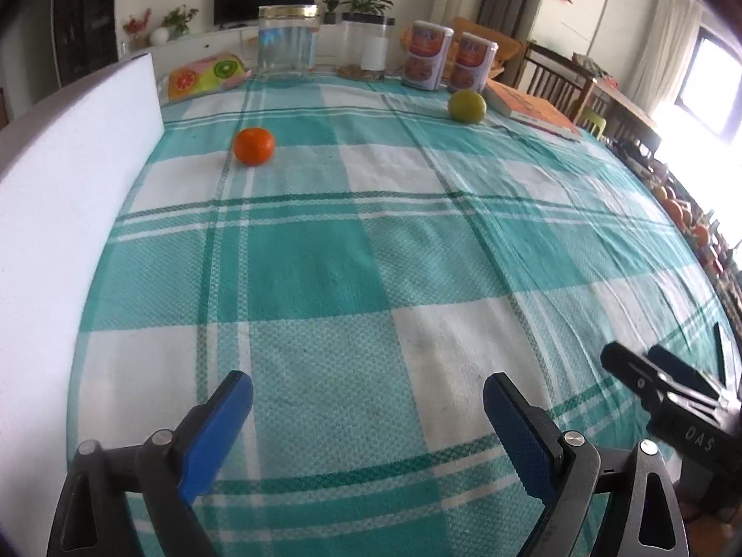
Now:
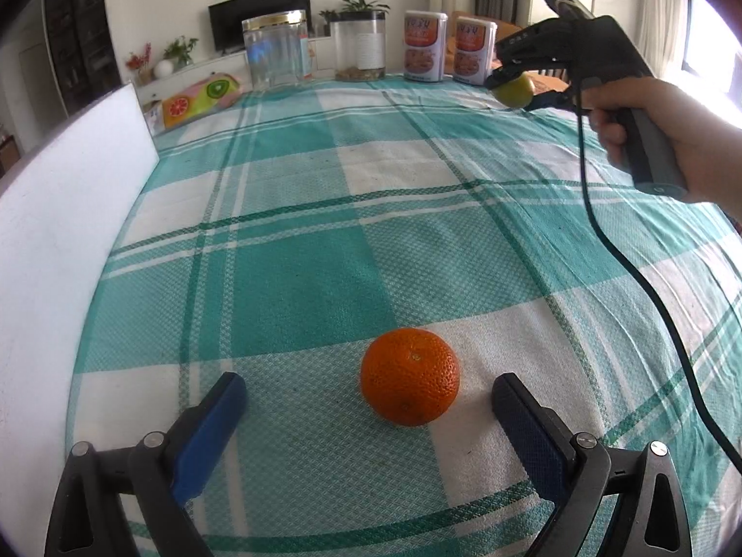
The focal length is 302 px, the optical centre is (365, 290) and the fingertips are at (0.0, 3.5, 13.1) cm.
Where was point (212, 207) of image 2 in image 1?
[223, 185]
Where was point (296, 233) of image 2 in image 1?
[304, 219]
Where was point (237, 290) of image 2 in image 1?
[251, 264]
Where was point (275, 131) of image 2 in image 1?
[280, 120]
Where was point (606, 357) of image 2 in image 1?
[555, 348]
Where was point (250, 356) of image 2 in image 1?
[265, 320]
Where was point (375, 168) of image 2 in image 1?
[373, 169]
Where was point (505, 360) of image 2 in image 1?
[473, 340]
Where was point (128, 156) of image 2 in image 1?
[139, 126]
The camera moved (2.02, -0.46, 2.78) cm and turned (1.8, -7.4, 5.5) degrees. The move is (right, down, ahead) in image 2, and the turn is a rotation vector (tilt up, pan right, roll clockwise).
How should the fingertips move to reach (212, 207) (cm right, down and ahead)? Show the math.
Same point in image 1: (223, 185)
Lens distortion: noticeable, but triangulation still works here
Without the rotation = (223, 185) rotated by (-1.8, 7.4, -5.5) degrees = (261, 212)
Shift in x = 261 − 212 = 49 px
Pixels from centre = 261 − 365 = -104 px
Depth = (focal length × move right − pixels from centre × move ahead) / shift = (302 × 2.02 − (-104) × 2.78) / 49 = (610.04 − (-289.12)) / 49 = 899.16 / 49 = 18.4 cm
Right of the camera ≈ -10.7 cm
Down from the camera ≈ -5.7 cm
From the fingertips = (right, down, depth) − fingertips = (-10.7, -5.7, 18.4) − (0.0, 3.5, 13.1) = (-10.7, -9.2, 5.3) cm
Would the fingertips close on that exact spot? no
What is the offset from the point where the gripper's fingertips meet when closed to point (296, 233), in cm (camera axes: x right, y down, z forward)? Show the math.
Same point in image 1: (304, 219)
Lens distortion: small
Without the rotation = (304, 219) rotated by (-1.8, 7.4, -5.5) degrees = (338, 234)
Shift in x = 338 − 296 = 42 px
Pixels from centre = 338 − 365 = -27 px
Depth = (focal length × move right − pixels from centre × move ahead) / shift = (302 × 2.02 − (-27) × 2.78) / 42 = (610.04 − (-75.06)) / 42 = 685.1 / 42 = 16.3 cm
Right of the camera = (x − centre x) × depth / focal length = (296 − 365) × 16.3 / 302 = -3.7 cm
Down from the camera = (y − centre y) × depth / focal length = (233 − 290) × 16.3 / 302 = -3.1 cm
From the fingertips = (right, down, depth) − fingertips = (-3.7, -3.1, 16.3) − (0.0, 3.5, 13.1) = (-3.7, -6.6, 3.2) cm
Would the fingertips close on that exact spot? no
